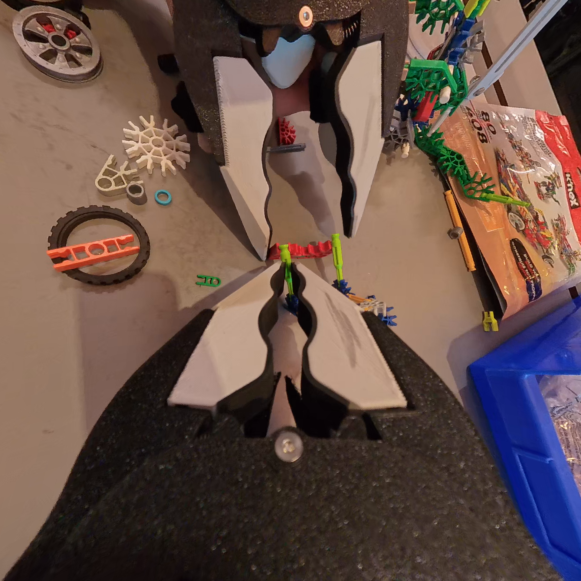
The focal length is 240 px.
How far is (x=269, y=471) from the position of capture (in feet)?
0.16

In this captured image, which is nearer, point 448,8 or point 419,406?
point 419,406

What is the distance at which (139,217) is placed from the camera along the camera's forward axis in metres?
0.15

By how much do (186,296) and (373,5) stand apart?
16.7cm

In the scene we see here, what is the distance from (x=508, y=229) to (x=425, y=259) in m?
0.11

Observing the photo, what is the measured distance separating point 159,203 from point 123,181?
0.02 meters

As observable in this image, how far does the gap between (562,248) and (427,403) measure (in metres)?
0.41

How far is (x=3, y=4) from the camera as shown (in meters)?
0.14

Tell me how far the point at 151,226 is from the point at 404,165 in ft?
0.77

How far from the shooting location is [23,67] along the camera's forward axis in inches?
5.45

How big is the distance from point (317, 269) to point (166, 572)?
16.6cm

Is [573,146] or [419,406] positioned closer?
[419,406]

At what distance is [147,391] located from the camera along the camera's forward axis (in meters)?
0.07

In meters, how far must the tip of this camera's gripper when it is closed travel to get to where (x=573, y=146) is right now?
0.56

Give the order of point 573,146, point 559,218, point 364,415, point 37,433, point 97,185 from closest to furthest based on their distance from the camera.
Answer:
point 364,415, point 37,433, point 97,185, point 559,218, point 573,146

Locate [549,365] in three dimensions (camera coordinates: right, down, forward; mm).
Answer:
(181, 52, 170)

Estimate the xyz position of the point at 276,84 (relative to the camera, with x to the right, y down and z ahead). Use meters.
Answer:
(-0.008, -0.115, 0.136)

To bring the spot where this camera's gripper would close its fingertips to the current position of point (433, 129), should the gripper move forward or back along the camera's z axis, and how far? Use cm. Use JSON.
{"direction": "forward", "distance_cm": 7.8}

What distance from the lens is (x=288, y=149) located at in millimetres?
194

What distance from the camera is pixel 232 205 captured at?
0.17m

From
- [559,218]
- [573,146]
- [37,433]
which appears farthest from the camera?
[573,146]

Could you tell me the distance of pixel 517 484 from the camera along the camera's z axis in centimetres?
20.0

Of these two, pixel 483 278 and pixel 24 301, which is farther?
pixel 483 278

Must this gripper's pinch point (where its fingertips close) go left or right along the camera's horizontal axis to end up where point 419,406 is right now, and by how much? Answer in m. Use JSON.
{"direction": "right", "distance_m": 0.033}

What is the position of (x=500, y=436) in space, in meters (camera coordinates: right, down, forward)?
(0.181, 0.126, 0.210)

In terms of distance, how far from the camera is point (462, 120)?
26.4 cm

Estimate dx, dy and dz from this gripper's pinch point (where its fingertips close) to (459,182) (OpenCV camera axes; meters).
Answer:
(0.175, -0.098, 0.101)
